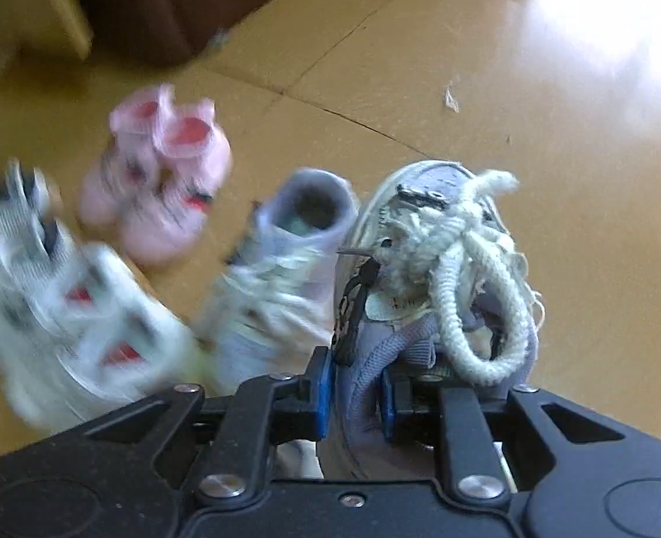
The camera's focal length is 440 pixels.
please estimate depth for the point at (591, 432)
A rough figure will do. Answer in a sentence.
The point at (591, 432) lies at roughly 7 cm from the camera.
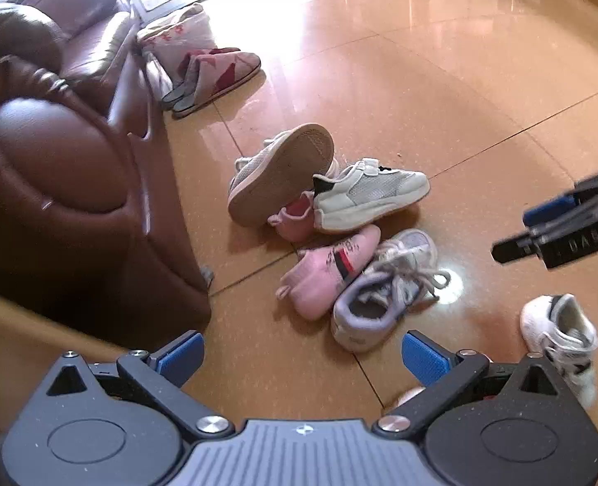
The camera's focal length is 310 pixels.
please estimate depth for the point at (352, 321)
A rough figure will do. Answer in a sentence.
The point at (352, 321) lies at roughly 28 cm from the camera.
